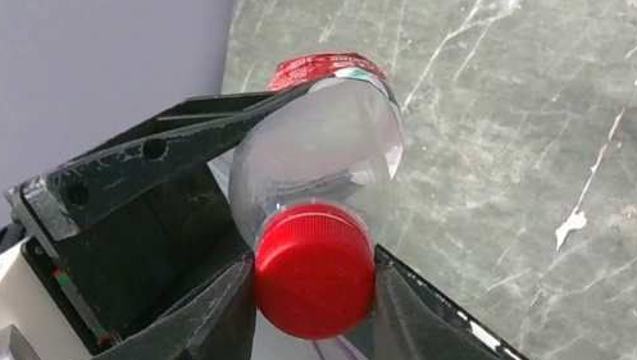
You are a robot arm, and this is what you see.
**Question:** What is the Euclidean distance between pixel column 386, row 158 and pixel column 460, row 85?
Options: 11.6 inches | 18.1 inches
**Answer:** 11.6 inches

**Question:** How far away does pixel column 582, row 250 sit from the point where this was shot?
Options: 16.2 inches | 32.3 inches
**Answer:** 16.2 inches

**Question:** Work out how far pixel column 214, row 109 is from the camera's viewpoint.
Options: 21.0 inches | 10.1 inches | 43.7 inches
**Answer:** 10.1 inches

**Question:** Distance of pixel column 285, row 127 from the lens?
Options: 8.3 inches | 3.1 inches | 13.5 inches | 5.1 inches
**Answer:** 8.3 inches

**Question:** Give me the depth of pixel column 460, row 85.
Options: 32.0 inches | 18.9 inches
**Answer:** 18.9 inches

